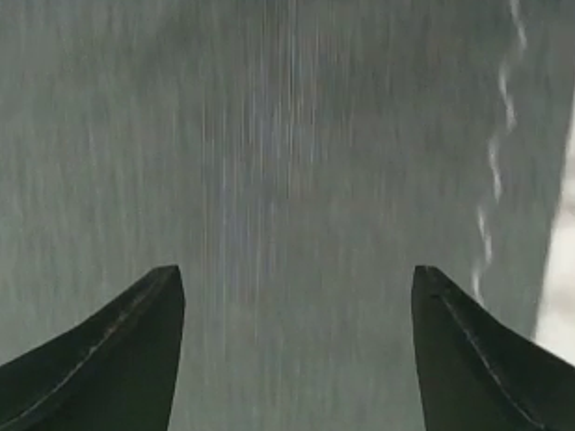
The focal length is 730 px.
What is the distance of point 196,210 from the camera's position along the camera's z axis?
22.7cm

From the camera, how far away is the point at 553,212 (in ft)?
0.699

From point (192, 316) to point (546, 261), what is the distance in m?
0.116

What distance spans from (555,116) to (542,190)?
0.023 metres

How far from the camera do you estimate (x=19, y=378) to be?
0.092 m

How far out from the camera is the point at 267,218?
0.225 meters

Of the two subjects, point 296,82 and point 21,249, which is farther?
point 21,249

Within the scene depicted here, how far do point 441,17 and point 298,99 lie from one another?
45mm

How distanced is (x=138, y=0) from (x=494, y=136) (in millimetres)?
104

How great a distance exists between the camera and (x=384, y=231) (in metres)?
0.223

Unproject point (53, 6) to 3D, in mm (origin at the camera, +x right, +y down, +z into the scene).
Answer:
(-63, -57, 198)

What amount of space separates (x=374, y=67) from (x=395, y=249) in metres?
0.060

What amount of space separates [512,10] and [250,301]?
0.403 ft

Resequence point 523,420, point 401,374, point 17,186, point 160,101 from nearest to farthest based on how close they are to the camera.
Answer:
point 523,420
point 160,101
point 17,186
point 401,374

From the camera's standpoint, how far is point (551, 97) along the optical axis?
0.641 ft

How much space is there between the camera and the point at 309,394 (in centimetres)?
26.2

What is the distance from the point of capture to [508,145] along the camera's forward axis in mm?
203

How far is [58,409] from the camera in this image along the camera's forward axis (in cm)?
8.4

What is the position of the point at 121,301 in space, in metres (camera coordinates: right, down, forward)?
(-0.028, 0.015, 0.126)

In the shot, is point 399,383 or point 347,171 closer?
point 347,171

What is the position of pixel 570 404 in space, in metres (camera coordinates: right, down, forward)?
(0.031, 0.020, 0.078)

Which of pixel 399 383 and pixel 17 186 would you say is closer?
pixel 17 186

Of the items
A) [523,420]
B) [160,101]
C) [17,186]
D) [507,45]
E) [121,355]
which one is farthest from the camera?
[17,186]
